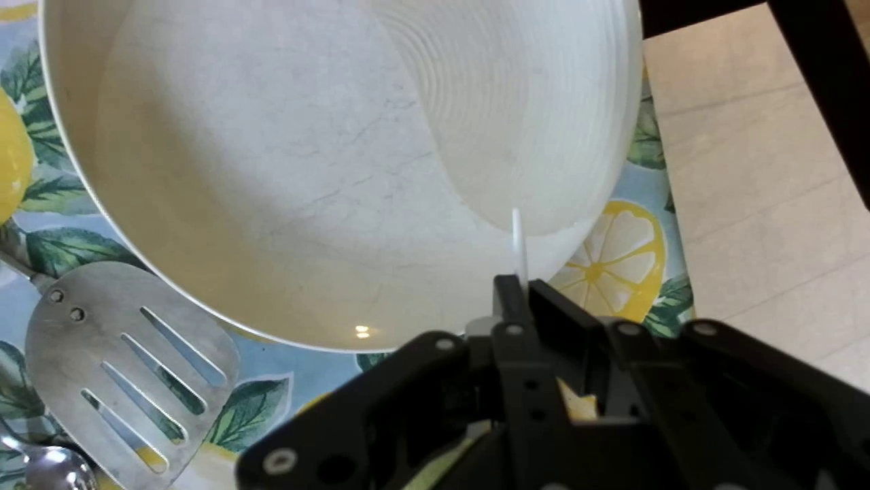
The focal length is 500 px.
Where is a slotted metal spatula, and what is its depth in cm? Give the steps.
Location: (131, 356)
Edge pixels: (37, 273), (203, 439)
Span in the image = √((203 - 37)² + (439 - 273)²) = 235 px
True span ≈ 9.8 cm
Depth = focal length × true span / span in the image = 500 × 9.8 / 235 = 20.9 cm
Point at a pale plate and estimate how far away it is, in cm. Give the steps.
Location: (312, 140)
Edge pixels: (82, 175), (618, 175)
Span in the image = 618 - 82 = 536 px
True span ≈ 20.7 cm
Depth = focal length × true span / span in the image = 500 × 20.7 / 536 = 19.3 cm
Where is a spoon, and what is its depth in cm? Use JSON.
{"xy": [56, 465], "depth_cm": 21.8}
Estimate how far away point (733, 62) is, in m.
1.073
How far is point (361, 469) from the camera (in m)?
0.090
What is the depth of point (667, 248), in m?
0.263
